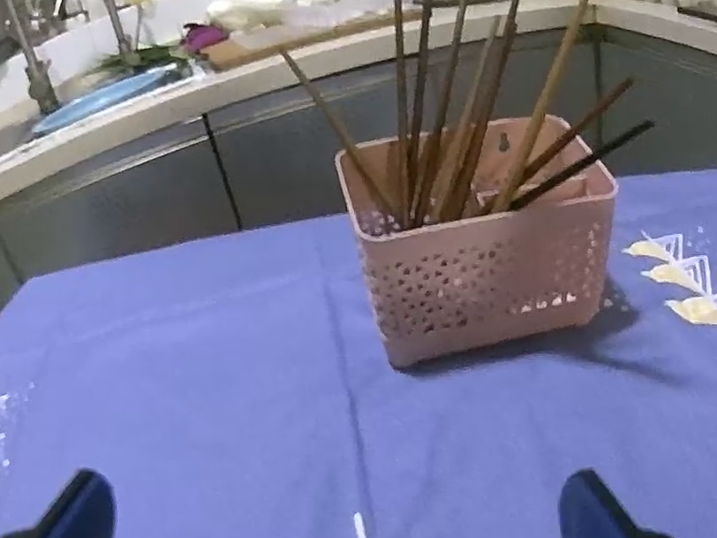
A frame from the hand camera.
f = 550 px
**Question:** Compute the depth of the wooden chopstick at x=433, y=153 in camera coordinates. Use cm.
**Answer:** 33.4

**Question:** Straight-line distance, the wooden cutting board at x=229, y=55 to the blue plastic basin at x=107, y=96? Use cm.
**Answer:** 26.9

